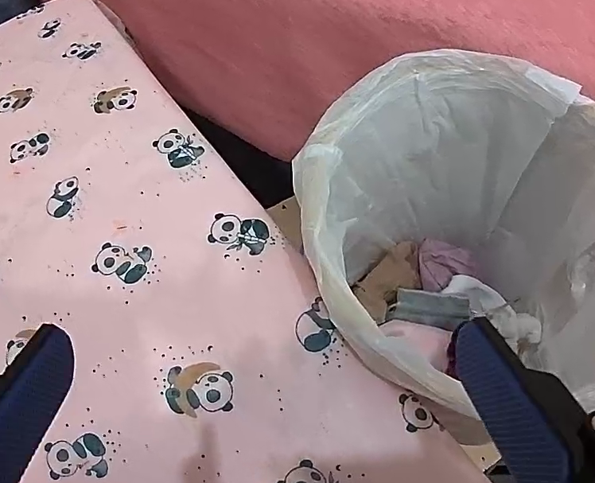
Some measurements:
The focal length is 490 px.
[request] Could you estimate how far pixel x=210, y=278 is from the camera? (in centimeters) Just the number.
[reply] 26.4
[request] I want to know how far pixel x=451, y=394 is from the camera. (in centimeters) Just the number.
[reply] 20.8
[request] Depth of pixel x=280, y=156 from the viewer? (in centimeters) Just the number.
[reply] 52.8
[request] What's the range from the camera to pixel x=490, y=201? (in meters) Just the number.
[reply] 0.413
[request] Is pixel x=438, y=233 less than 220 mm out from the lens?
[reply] no
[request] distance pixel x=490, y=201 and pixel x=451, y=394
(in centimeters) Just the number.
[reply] 25.1
